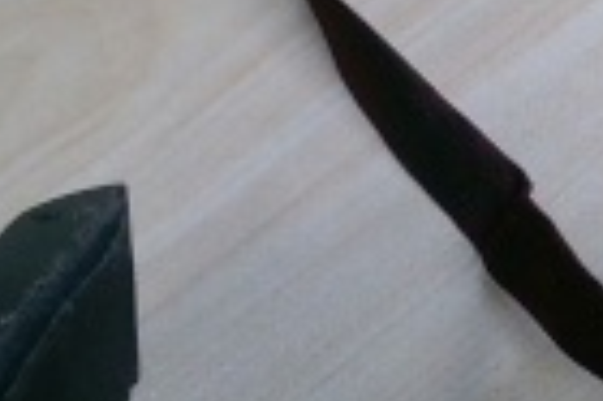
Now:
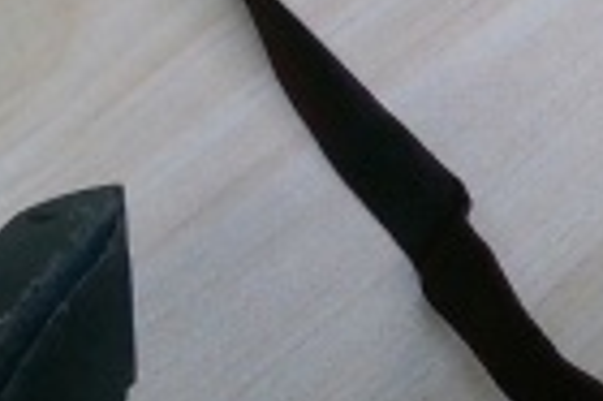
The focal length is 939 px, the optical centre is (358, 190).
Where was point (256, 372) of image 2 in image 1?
[337, 363]
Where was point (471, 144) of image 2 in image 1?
[537, 149]
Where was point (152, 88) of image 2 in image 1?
[233, 99]
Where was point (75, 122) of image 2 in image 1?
[161, 131]
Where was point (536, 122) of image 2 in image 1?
[597, 129]
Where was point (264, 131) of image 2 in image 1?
[339, 138]
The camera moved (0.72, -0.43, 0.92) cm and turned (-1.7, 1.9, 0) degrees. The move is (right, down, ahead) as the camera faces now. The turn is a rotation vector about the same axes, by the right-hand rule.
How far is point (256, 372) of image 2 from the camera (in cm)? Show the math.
In image 1: (337, 363)
Lens distortion: small
Corrected for the turn = (337, 363) rotated by (1.7, -1.9, 0) degrees = (306, 335)
Shift in x = 306 − 256 = 50 px
Pixels from centre = 306 − 358 = -52 px
Depth = (focal length × move right − pixels from centre × move ahead) / shift = (939 × 0.72 − (-52) × 0.92) / 50 = (676.08 − (-47.84)) / 50 = 723.92 / 50 = 14.5 cm
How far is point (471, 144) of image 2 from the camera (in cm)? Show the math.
In image 1: (537, 149)
Lens distortion: small
Corrected for the turn = (537, 149) rotated by (1.7, -1.9, 0) degrees = (505, 121)
Shift in x = 505 − 471 = 34 px
Pixels from centre = 505 − 358 = 147 px
Depth = (focal length × move right − pixels from centre × move ahead) / shift = (939 × 0.72 − 147 × 0.92) / 34 = (676.08 − 135.24) / 34 = 540.84 / 34 = 15.9 cm
